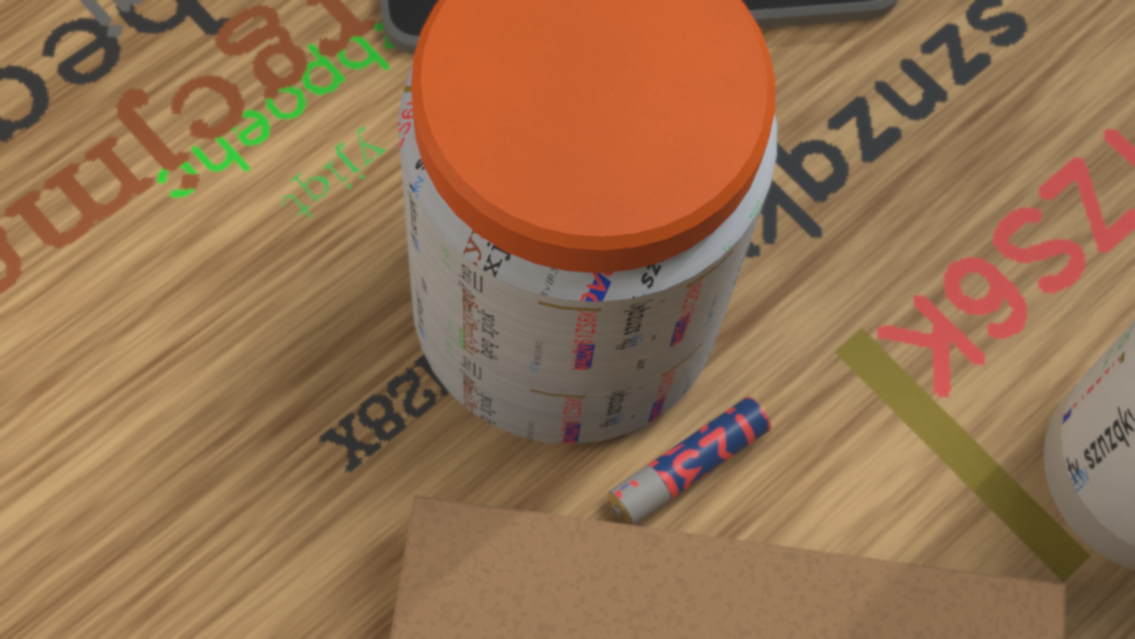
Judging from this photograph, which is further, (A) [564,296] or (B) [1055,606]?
(B) [1055,606]

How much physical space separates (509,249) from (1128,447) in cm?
15.3

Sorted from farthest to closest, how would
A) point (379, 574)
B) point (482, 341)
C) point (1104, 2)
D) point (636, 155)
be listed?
1. point (1104, 2)
2. point (379, 574)
3. point (482, 341)
4. point (636, 155)

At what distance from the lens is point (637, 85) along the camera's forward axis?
1.148ft

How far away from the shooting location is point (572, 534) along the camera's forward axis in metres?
0.404

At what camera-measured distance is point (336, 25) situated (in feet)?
1.598

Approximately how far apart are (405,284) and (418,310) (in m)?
0.037

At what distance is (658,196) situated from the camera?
341mm

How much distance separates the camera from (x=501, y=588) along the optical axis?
0.398 m

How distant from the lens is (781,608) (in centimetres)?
39.9

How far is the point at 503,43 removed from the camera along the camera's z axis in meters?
0.352

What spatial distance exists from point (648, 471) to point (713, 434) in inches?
0.75

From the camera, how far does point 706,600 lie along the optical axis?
39.9 cm

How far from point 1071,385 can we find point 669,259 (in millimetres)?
154

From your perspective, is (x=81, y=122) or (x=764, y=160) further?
(x=81, y=122)

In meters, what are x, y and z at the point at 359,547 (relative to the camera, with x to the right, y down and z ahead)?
(-0.051, 0.056, 0.431)

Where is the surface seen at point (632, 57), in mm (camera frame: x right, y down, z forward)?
(13, -53, 352)

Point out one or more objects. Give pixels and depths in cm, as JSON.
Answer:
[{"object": "battery", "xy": [689, 461], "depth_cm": 43.3}]
